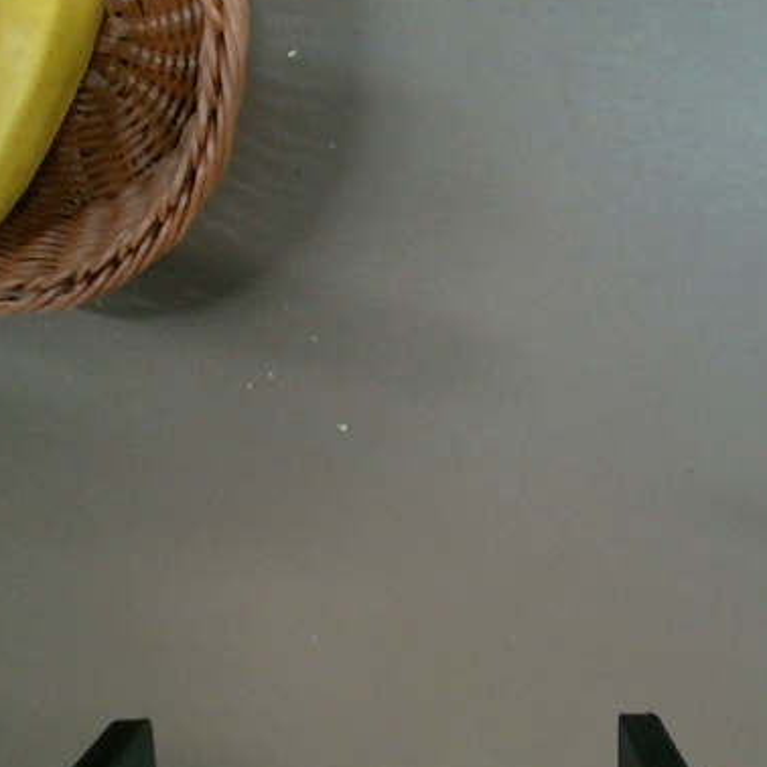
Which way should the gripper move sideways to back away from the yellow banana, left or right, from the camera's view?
right
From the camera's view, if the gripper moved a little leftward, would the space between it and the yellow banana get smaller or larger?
smaller
